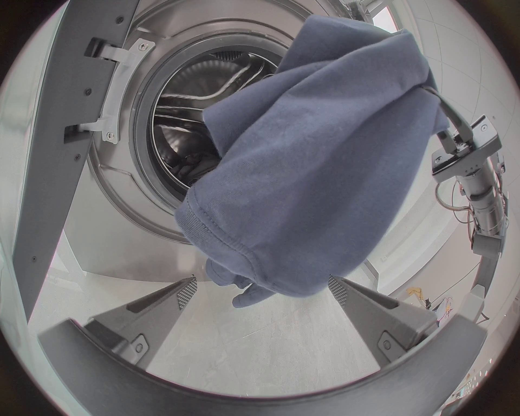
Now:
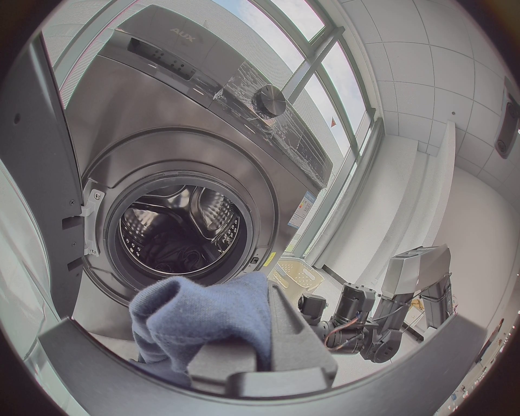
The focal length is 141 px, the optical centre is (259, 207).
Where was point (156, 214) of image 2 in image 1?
[189, 133]
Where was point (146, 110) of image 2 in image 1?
out of view
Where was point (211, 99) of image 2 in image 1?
out of view
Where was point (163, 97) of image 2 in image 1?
out of view
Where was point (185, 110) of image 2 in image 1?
out of view
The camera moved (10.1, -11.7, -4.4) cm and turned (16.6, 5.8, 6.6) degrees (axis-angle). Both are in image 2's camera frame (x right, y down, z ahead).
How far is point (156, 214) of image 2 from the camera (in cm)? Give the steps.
In image 1: (189, 133)
Lens distortion: too large to triangulate
Estimated depth ≈ 44.8 cm
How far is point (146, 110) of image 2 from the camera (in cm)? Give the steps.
In image 1: out of view, so can't triangulate
Estimated depth ≈ 13.6 cm
